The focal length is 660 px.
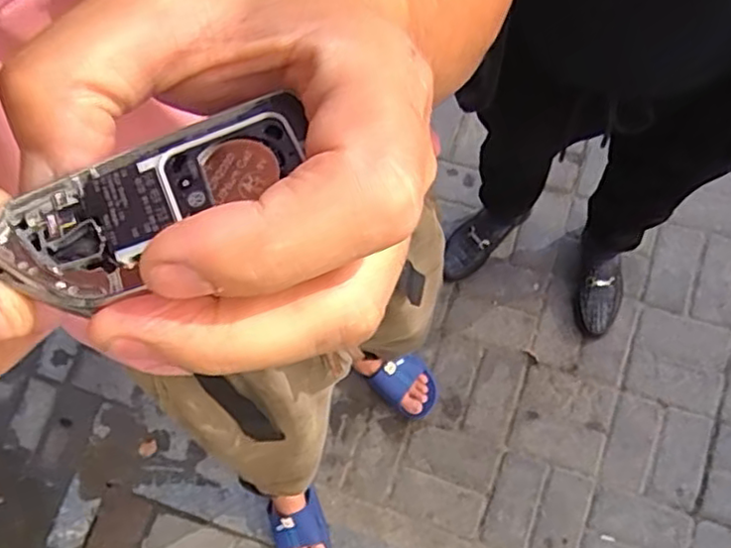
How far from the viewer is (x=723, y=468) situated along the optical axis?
129.0 centimetres

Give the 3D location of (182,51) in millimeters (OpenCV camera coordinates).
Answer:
(-41, -50, 150)

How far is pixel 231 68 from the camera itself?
150 mm

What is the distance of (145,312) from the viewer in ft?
0.414

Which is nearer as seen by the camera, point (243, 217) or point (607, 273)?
point (243, 217)

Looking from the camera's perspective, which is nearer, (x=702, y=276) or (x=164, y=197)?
(x=164, y=197)

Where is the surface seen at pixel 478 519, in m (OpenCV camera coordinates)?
(0.230, 0.500, 1.310)

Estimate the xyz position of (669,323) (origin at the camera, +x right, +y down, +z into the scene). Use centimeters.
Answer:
(64.2, 10.5, 136.2)

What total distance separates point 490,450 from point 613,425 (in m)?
0.263

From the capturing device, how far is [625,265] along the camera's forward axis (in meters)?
1.407

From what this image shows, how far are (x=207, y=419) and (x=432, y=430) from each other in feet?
2.701

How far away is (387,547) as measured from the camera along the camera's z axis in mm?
1324

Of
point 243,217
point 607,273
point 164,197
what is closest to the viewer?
point 243,217

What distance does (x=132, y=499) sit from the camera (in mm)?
1432

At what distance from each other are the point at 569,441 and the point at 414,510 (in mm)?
357

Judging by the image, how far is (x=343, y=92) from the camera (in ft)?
0.416

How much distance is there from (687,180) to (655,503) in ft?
2.624

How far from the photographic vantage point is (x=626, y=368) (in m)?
1.361

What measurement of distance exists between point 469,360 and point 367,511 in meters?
0.388

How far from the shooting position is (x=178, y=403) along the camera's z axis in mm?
608

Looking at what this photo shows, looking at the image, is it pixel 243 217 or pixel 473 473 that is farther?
pixel 473 473

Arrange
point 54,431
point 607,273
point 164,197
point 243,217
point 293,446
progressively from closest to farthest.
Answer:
point 243,217 → point 164,197 → point 293,446 → point 607,273 → point 54,431

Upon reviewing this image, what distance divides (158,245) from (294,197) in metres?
0.025
